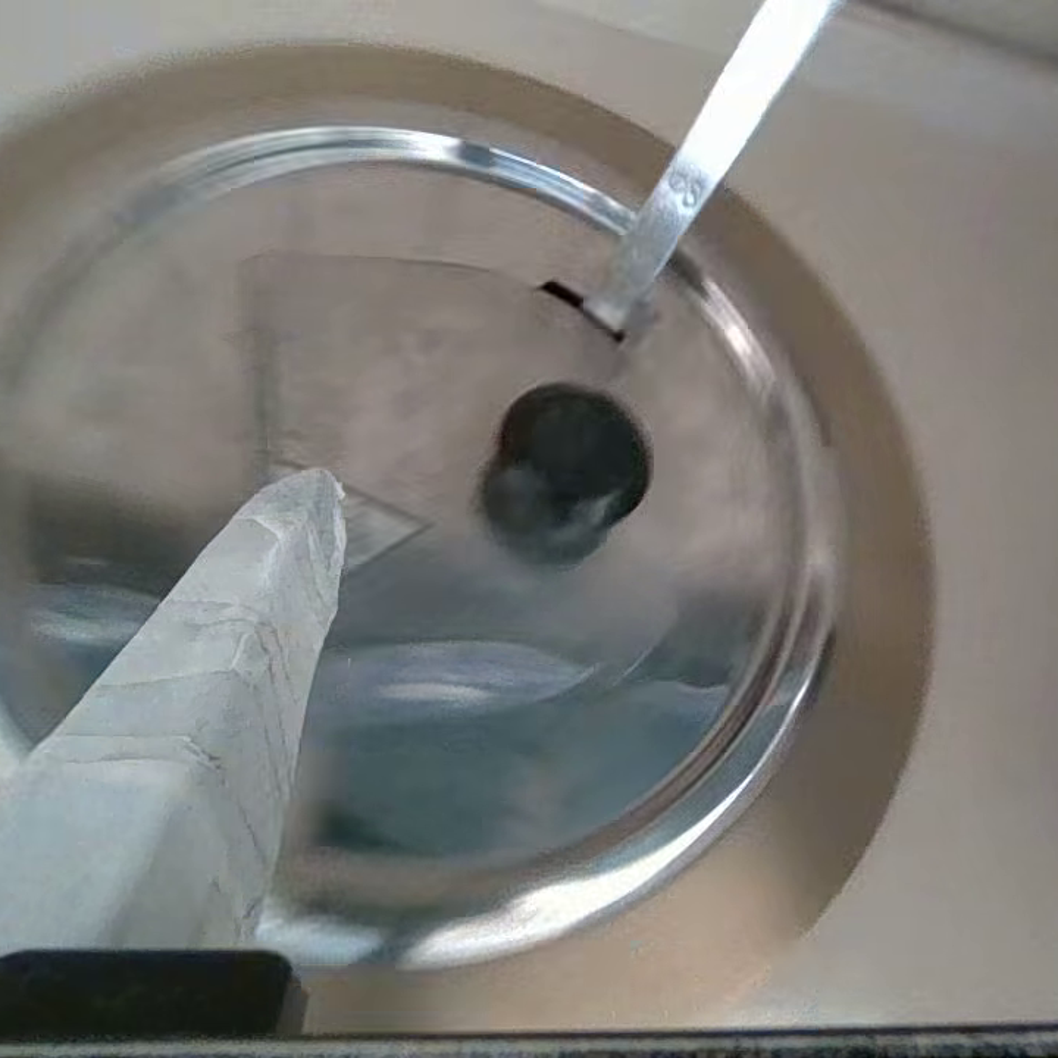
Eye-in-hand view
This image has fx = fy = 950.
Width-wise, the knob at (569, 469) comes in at 4.1 centimetres.
